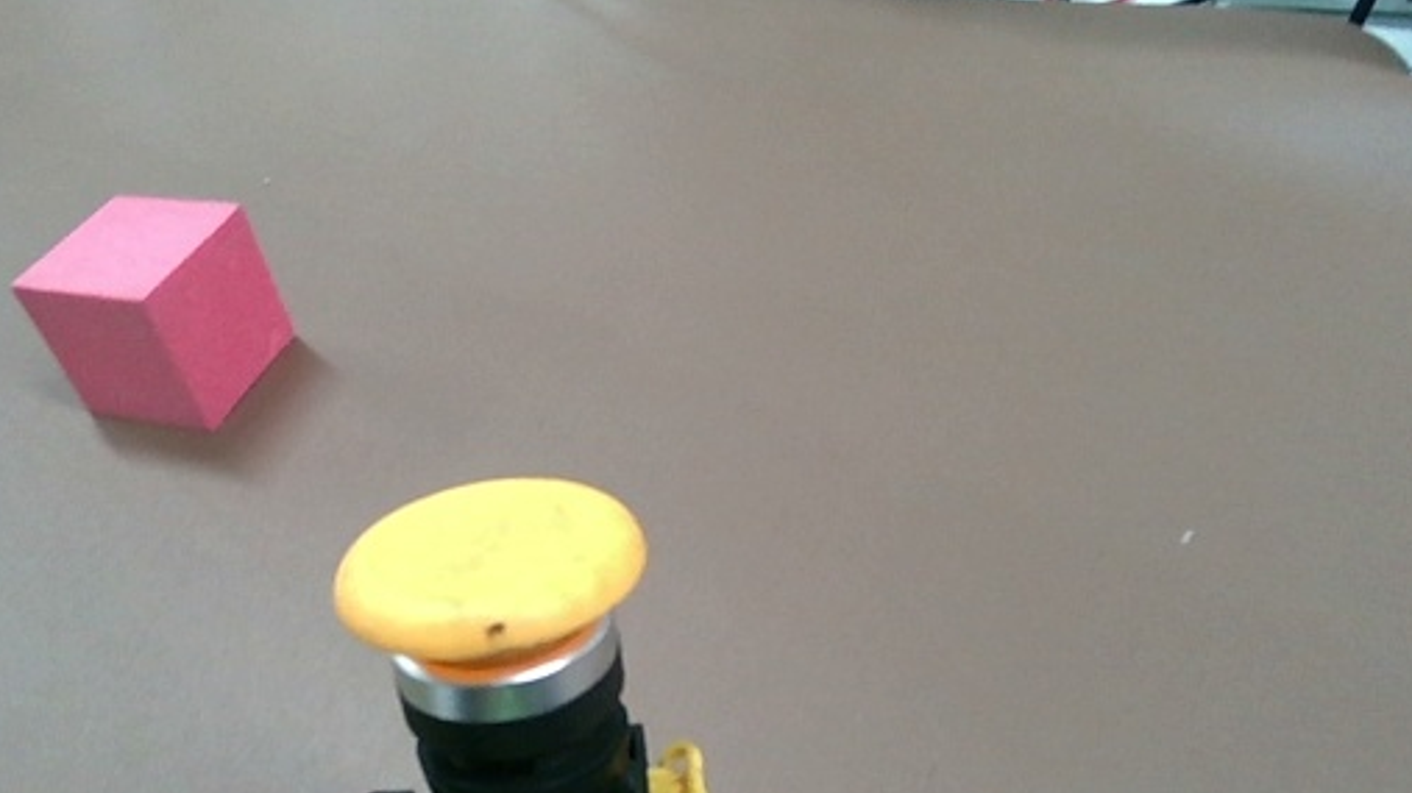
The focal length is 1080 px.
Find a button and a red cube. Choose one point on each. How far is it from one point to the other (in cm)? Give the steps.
Button: pixel (491, 571), depth ≈ 12.2 cm
Red cube: pixel (154, 313), depth ≈ 35.1 cm
Offset in the image plane ≈ 15.2 cm
Depth offset = 35.1 - 12.2 = 22.9 cm
Straight-line distance = √(offset in the image plane² + depth offset²) = √(15.2² + 22.9²) = 27.5 cm
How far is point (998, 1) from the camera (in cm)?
54.6
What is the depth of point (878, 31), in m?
0.541
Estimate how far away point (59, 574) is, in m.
0.349
